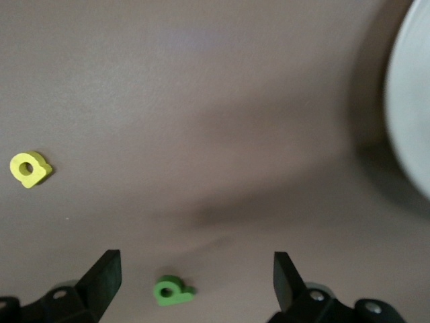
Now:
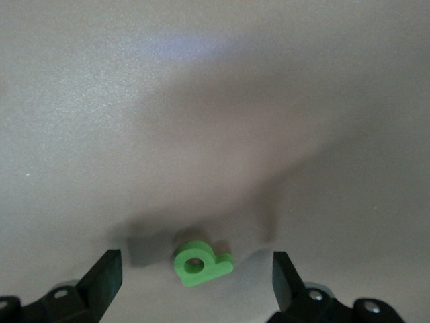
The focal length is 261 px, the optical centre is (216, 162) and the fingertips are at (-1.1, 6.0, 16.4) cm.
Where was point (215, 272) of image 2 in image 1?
[180, 299]
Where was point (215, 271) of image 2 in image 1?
[180, 298]
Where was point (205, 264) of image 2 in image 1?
[175, 293]
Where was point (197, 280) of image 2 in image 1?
[168, 302]
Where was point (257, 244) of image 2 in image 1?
[210, 283]
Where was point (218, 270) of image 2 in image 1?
[183, 298]
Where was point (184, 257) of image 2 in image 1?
[161, 286]
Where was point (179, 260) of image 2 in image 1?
[157, 288]
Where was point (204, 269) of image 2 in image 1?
[173, 296]
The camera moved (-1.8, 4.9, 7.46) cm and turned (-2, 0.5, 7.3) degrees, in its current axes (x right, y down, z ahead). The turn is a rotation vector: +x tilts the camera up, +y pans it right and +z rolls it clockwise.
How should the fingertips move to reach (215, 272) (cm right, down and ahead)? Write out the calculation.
Match in image 1: (180, 299)
Lens distortion: small
Without the rotation = (180, 299) rotated by (2, -0.5, -7.3) degrees = (195, 291)
Parallax in x = 195 - 215 = -20 px
Pixels from centre = 195 - 216 = -21 px
Depth = (focal length × move right - pixels from centre × move ahead) / parallax = (261 × (-1.8) - (-21) × 7.46) / (-20) = (-469.8 - (-156.66)) / (-20) = -313.14 / (-20) = 15.7 cm
Right of the camera = (x - centre x) × depth / focal length = (215 - 216) × 15.7 / 261 = -0.1 cm
Down from the camera = (y - centre y) × depth / focal length = (272 - 162) × 15.7 / 261 = 6.6 cm
Offset = (right, down, depth) - fingertips = (-0.1, 6.6, 15.7) - (-1.1, 6.0, 16.4) = (1.0, 0.6, -0.7) cm
Would the fingertips close on that exact spot? yes
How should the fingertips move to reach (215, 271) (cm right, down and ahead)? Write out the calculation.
Match in image 1: (180, 298)
Lens distortion: small
Without the rotation = (180, 298) rotated by (2, -0.5, -7.3) degrees = (195, 290)
Parallax in x = 195 - 215 = -20 px
Pixels from centre = 195 - 216 = -21 px
Depth = (focal length × move right - pixels from centre × move ahead) / parallax = (261 × (-1.8) - (-21) × 7.46) / (-20) = (-469.8 - (-156.66)) / (-20) = -313.14 / (-20) = 15.7 cm
Right of the camera = (x - centre x) × depth / focal length = (215 - 216) × 15.7 / 261 = -0.1 cm
Down from the camera = (y - centre y) × depth / focal length = (271 - 162) × 15.7 / 261 = 6.6 cm
Offset = (right, down, depth) - fingertips = (-0.1, 6.6, 15.7) - (-1.1, 6.0, 16.4) = (1.0, 0.6, -0.7) cm
Would the fingertips close on that exact spot? yes
